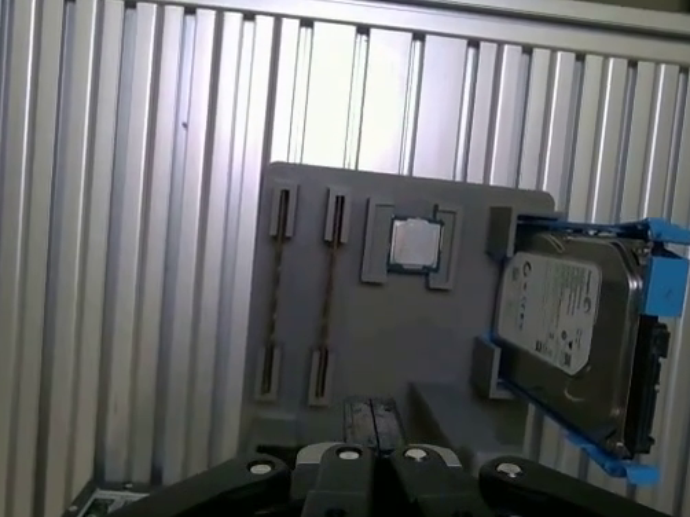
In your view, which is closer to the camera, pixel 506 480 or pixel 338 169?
pixel 506 480

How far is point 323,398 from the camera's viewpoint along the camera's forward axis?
0.362 meters

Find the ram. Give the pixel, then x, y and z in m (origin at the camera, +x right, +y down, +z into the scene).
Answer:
(327, 299), at (-0.012, 0.028, 0.374)

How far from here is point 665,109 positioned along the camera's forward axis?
39.7 cm

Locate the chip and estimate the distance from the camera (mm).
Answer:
[413,244], 368 mm

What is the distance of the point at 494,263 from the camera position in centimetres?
38.5

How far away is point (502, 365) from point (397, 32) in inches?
9.37

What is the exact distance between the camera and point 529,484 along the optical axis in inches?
3.91

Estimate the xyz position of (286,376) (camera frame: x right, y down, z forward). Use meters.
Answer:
(-0.041, 0.081, 0.378)

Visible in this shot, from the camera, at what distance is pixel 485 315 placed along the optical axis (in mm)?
388

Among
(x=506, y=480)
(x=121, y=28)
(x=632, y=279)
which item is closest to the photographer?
(x=506, y=480)

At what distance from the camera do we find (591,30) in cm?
38.7

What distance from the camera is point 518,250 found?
35.6 cm

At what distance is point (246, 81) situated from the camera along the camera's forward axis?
36.7cm

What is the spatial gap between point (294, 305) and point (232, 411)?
0.089 meters

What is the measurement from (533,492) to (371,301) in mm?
282

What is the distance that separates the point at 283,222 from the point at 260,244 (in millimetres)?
29

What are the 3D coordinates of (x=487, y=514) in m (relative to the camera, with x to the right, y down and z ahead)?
(0.022, 0.040, 0.086)

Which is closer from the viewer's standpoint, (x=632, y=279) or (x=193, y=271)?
(x=632, y=279)
